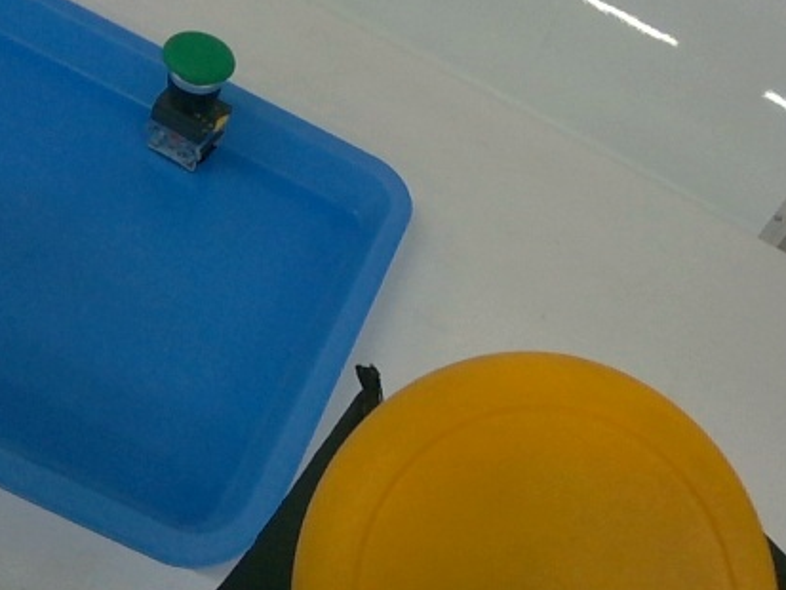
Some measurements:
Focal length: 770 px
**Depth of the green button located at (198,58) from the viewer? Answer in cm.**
It's about 40.1 cm away.

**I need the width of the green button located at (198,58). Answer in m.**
Just about 0.036 m.

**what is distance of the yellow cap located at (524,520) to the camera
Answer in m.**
0.063 m.

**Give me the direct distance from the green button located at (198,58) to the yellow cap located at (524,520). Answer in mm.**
roughly 380 mm

